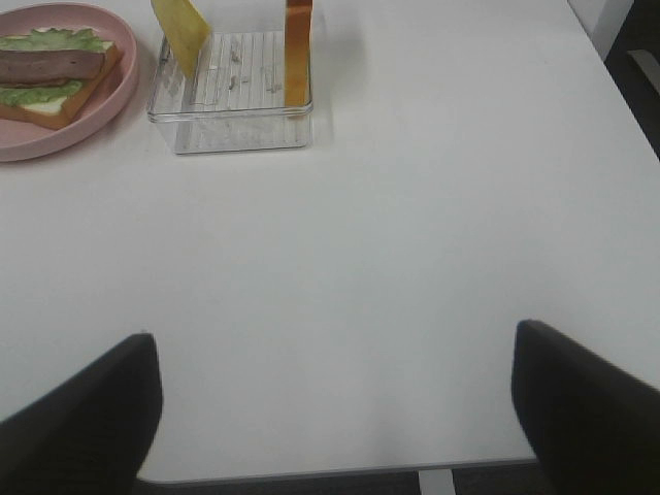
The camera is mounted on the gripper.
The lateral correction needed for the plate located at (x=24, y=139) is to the left.
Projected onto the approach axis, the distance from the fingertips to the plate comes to 35.4 centimetres.
